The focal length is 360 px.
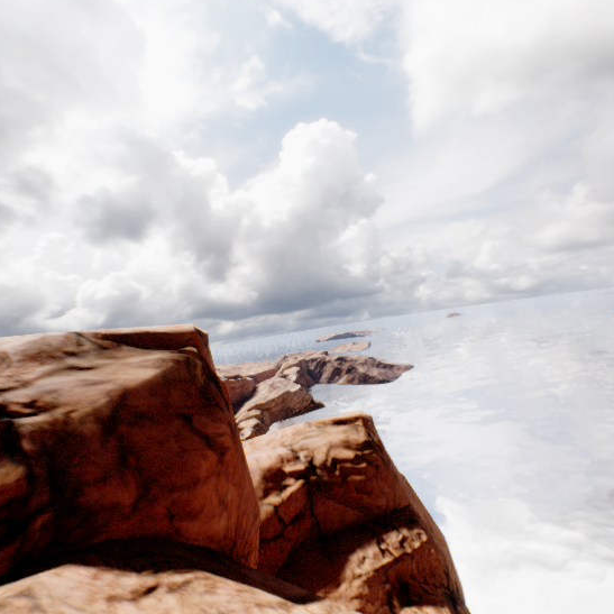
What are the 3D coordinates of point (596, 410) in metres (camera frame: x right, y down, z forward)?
(56.09, 20.34, 70.67)

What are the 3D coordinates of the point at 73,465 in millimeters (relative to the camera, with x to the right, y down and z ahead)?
(-3814, 2602, 5757)

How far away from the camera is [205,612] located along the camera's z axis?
485cm

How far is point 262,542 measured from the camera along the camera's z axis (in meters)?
16.3

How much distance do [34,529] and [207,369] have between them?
17.7 feet

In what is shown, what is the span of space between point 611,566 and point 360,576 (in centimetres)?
3293

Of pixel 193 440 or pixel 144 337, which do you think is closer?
pixel 193 440

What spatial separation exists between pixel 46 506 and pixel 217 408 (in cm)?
409

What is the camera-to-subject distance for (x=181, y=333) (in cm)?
1077

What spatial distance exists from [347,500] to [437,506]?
33.7 m

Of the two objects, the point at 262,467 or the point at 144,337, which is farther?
the point at 262,467

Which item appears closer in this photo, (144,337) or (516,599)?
(144,337)

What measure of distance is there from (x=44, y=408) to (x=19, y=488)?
1.72 m

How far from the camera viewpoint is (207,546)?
23.9 ft

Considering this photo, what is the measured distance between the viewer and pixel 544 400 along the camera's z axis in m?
80.6

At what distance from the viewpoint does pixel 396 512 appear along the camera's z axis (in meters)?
21.7

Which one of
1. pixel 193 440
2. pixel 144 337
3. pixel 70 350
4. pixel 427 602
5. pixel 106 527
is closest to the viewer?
pixel 106 527

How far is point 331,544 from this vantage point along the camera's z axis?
745 inches

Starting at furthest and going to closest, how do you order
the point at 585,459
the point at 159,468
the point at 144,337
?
the point at 585,459, the point at 144,337, the point at 159,468

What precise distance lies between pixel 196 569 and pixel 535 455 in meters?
66.3

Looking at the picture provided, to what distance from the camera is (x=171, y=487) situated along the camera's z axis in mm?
6684

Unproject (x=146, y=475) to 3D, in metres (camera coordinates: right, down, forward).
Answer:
(-2.95, 3.11, 6.50)

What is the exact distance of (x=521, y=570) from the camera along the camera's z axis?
34931 millimetres
